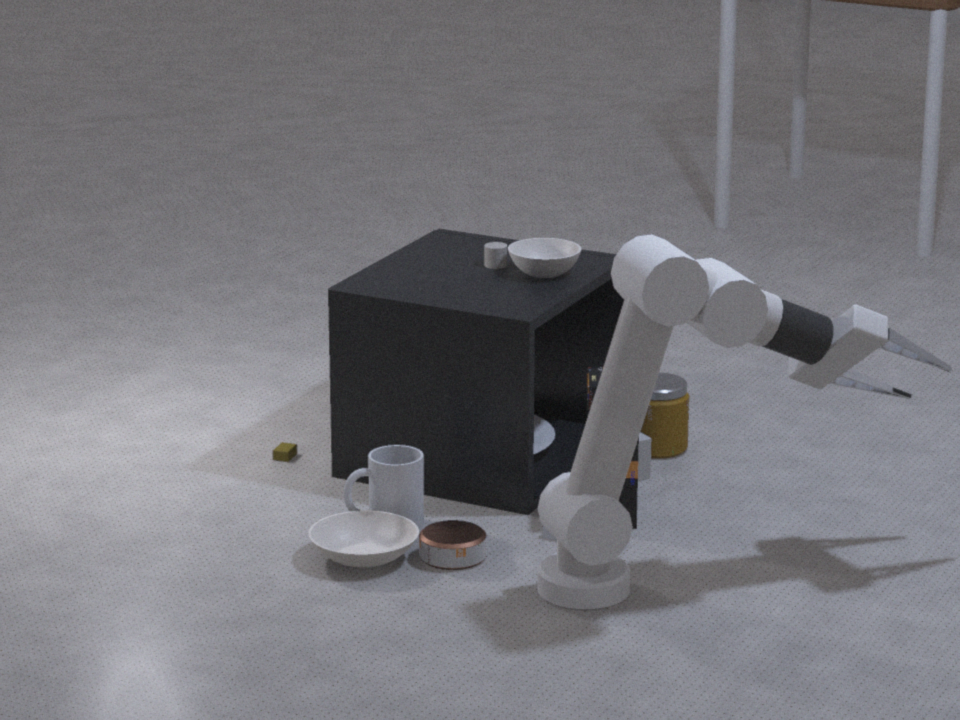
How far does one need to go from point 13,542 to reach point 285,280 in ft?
3.72

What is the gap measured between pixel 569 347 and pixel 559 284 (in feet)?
0.68

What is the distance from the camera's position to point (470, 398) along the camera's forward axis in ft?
10.99

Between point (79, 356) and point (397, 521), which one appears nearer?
point (397, 521)

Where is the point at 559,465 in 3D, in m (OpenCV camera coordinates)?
(0.108, 0.144, 3.489)

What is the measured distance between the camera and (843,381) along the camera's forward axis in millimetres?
3227

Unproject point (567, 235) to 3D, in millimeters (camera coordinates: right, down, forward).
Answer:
(156, -222, 4567)

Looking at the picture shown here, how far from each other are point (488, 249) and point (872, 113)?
2.13 m

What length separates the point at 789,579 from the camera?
3.17 meters

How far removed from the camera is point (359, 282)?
3430 millimetres

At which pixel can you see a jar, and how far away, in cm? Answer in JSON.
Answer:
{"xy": [668, 417], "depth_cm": 352.7}

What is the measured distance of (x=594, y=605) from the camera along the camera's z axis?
308.0cm

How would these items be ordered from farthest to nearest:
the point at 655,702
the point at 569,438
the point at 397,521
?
the point at 569,438 → the point at 397,521 → the point at 655,702

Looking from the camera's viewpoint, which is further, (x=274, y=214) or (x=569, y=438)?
(x=274, y=214)

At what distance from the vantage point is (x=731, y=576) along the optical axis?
318.0 cm

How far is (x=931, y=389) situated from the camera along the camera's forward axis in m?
3.82

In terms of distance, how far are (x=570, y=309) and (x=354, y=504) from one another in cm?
43.9

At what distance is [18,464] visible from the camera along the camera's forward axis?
3532 mm
